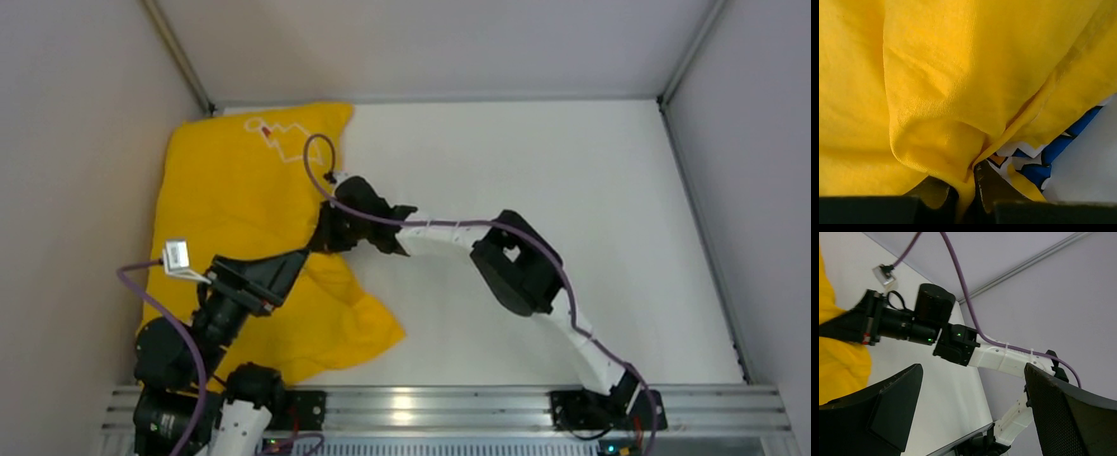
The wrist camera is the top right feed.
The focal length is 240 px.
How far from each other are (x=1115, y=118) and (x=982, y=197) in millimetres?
88

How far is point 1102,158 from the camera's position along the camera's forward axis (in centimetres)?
12.4

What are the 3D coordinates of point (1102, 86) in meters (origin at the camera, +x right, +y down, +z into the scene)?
(0.064, -0.012, 0.111)

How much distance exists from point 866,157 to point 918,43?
0.106m

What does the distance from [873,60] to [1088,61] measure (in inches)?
5.23

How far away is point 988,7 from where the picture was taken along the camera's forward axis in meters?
0.086

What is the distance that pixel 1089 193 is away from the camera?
129mm

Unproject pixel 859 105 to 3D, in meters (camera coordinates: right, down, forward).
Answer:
(-0.077, -0.005, 0.171)

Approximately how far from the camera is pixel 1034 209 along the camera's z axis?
3.3 centimetres

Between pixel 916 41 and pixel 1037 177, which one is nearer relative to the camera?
pixel 916 41

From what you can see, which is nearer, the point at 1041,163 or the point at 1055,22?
the point at 1055,22

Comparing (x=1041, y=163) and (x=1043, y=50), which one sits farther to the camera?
(x=1041, y=163)

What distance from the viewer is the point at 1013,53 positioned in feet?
0.314

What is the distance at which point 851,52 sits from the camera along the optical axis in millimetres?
168

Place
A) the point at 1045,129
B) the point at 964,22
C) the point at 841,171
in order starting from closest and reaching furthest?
the point at 964,22 → the point at 1045,129 → the point at 841,171

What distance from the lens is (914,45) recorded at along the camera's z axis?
0.099m

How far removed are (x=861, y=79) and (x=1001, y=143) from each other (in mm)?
114

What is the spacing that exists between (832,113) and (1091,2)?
179mm

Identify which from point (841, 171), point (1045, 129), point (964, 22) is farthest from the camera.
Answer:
point (841, 171)

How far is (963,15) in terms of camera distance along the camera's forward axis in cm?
8.7

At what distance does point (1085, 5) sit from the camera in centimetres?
9.4

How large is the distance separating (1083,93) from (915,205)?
10.4 centimetres

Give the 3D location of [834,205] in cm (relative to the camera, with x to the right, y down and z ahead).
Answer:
(-1.9, 1.3, 3.3)
